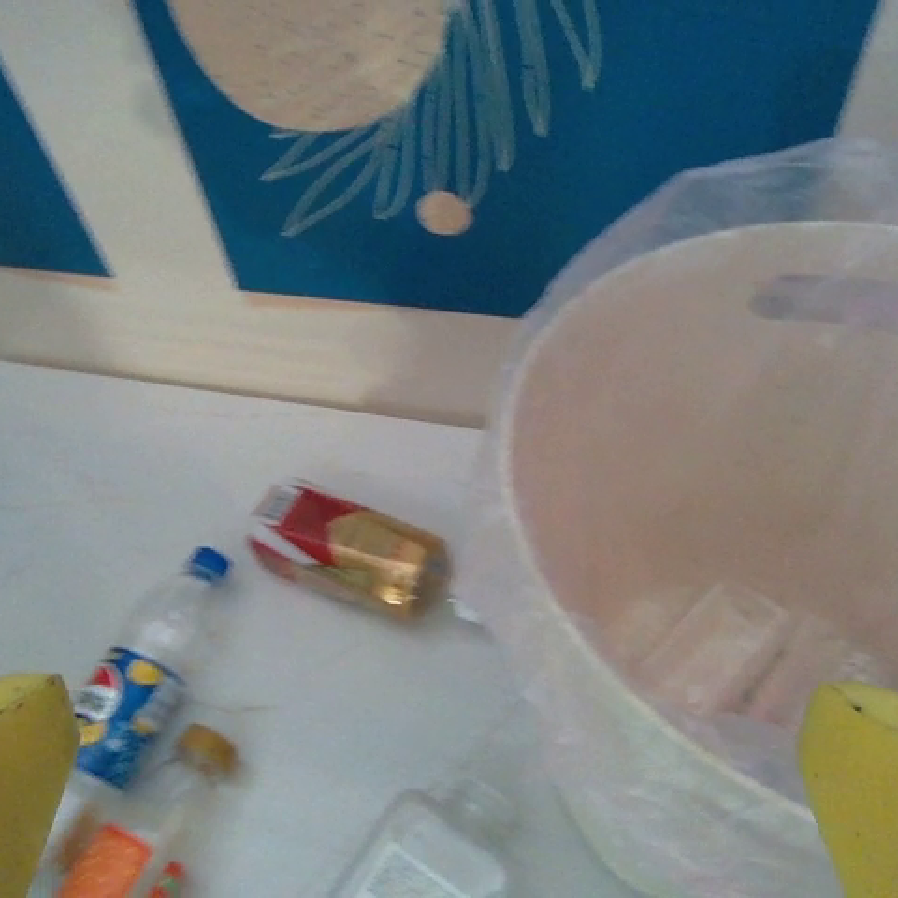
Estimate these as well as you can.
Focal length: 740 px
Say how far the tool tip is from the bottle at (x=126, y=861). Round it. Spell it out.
forty-one centimetres
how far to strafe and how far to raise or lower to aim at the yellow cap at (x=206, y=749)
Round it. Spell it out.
fourteen centimetres to the left / thirty-one centimetres down
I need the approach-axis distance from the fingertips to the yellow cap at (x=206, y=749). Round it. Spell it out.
twenty-six centimetres
